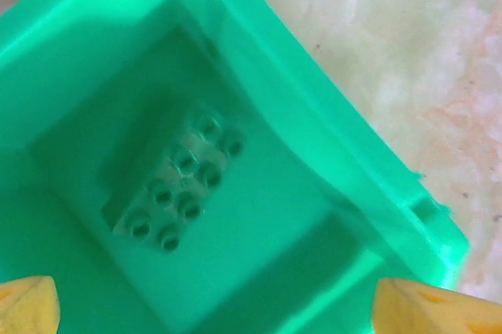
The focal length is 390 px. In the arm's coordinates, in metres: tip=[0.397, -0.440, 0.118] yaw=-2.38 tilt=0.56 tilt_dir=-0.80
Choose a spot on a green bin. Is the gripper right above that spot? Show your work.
Green bin: at (319, 124)
Where the gripper would land: (214, 222)
Offset right in the image ~ 0.032 m
Offset up in the image ~ 0.040 m
Image right, in the arm's axes = (cos(yaw), sin(yaw)) = (cos(-2.38), sin(-2.38)) = (-0.724, -0.690)
Image up, in the arm's axes = (-sin(yaw), cos(yaw)) = (0.690, -0.724)
Move = offset right * image right + offset up * image up = 0.032 * (-0.724, -0.690) + 0.040 * (0.690, -0.724) = (0.004, -0.051) m
Target = tip + move = (0.397, -0.440) + (0.004, -0.051) = (0.401, -0.491) m
Length of the move = sqrt(0.004**2 + (-0.051)**2) = 0.051 m
Lined up (within 0.02 m)? 0.051 >= 0.02, so no
